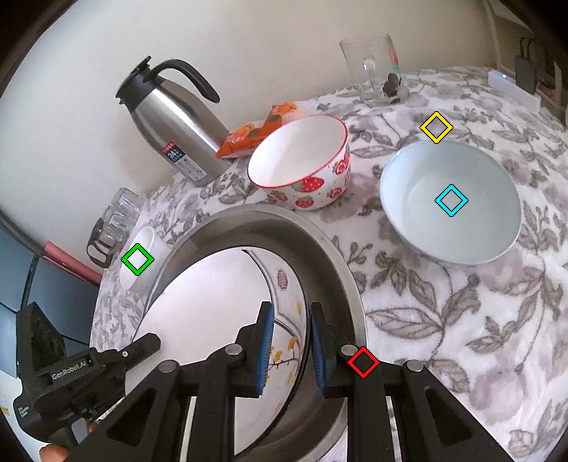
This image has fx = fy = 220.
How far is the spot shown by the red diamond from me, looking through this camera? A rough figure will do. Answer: 3 inches
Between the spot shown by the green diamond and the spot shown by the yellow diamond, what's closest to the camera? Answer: the spot shown by the yellow diamond
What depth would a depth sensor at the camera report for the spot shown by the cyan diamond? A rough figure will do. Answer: 6 inches
